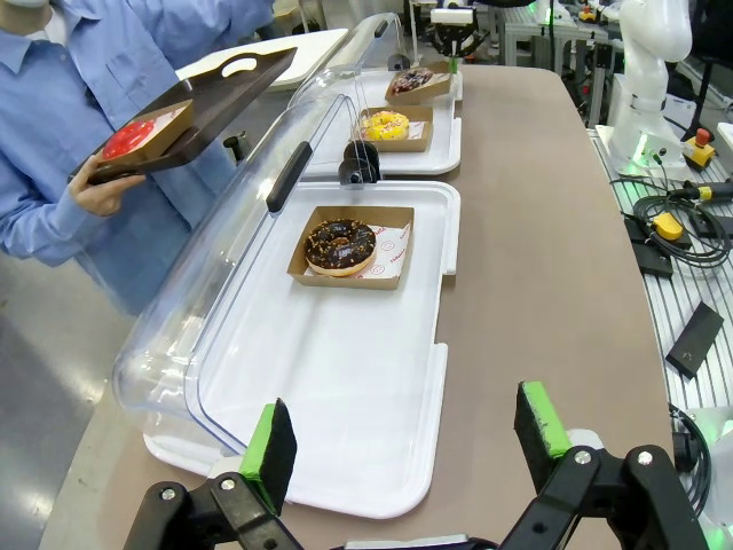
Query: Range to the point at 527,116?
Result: Around 75.7 cm
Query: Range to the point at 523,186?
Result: Around 60.5 cm
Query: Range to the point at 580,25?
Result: Around 178.9 cm
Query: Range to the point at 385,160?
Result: Around 67.2 cm
